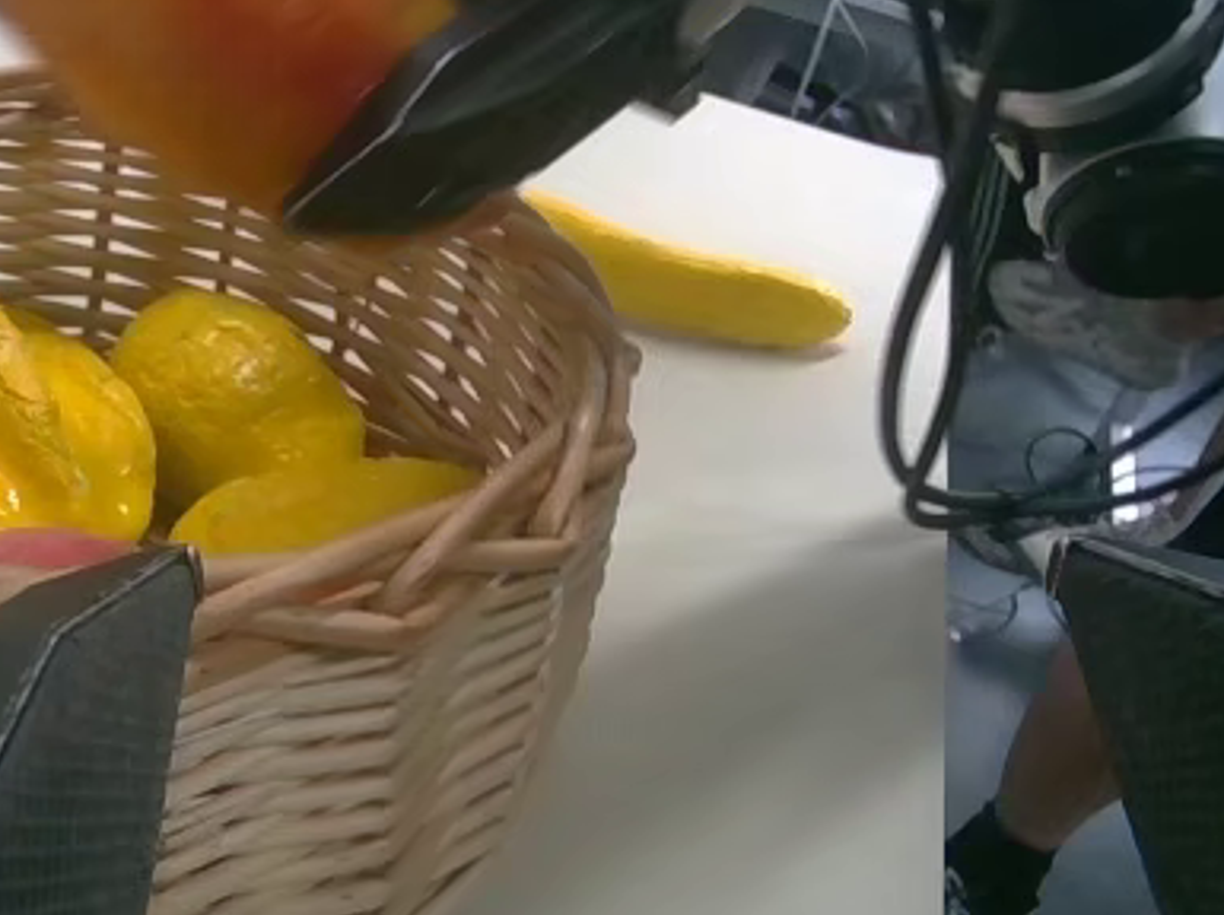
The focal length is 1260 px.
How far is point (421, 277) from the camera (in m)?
0.31
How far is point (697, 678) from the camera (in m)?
0.32
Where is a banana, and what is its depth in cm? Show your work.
Position in the image: (694, 287)
Edge pixels: (664, 337), (692, 249)
Size in the image = sqrt((692 - 664)^2 + (337 - 249)^2) = 92 px
Actual size: about 3.4 cm
Depth = focal length * actual size / size in the image = 1260 * 3.4 / 92 = 46.6 cm
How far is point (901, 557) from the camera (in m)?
0.38
